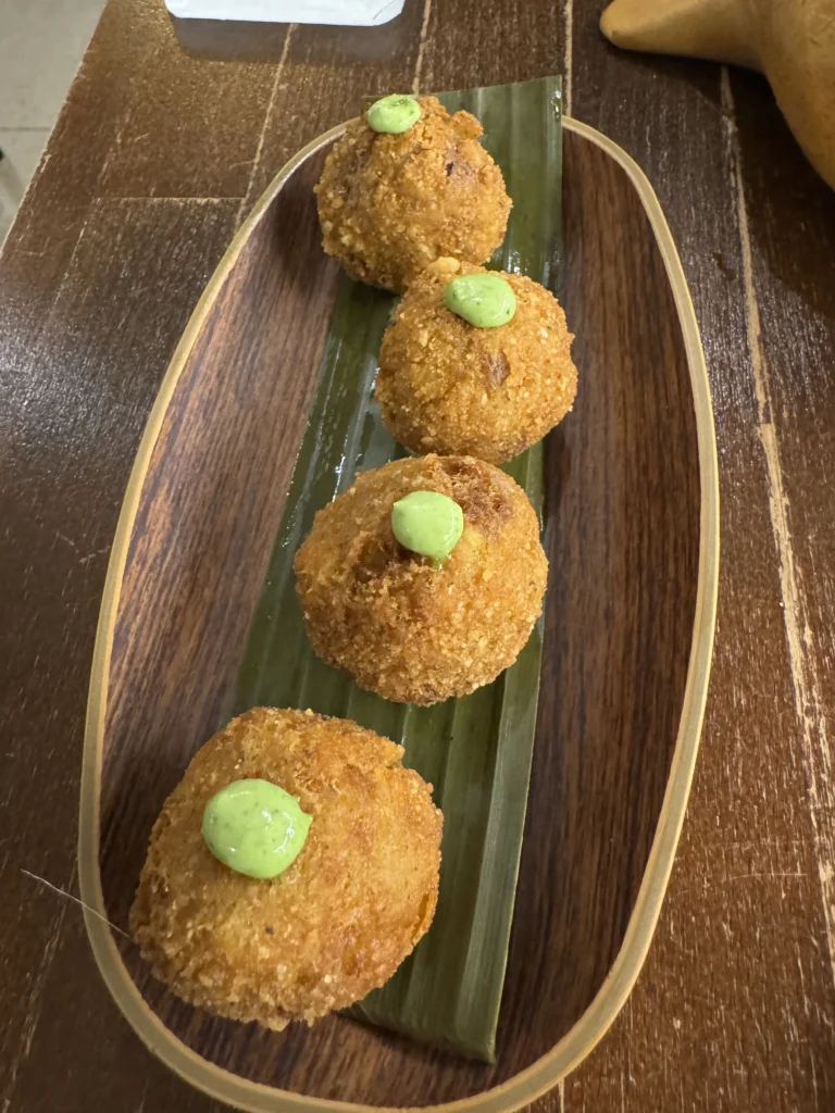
The fried croquette ball at <307, 901> has a width of 5 centimeters.
Width-wise, the green leaf liner at <444, 732> comes in at 5 centimeters.
The green sauce dollop at <256, 827> and the green leaf liner at <444, 732> sit about 5 centimeters from each other.
Looking at the fried croquette ball at <307, 901> and the green leaf liner at <444, 732>, what sits nearer the lens is the fried croquette ball.
